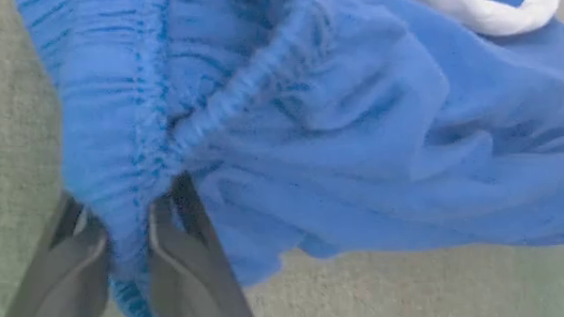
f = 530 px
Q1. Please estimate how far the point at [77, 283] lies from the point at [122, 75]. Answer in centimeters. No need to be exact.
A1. 3 centimetres.

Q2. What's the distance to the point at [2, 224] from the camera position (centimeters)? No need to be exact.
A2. 10 centimetres.

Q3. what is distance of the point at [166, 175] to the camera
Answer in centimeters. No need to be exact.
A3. 8 centimetres.

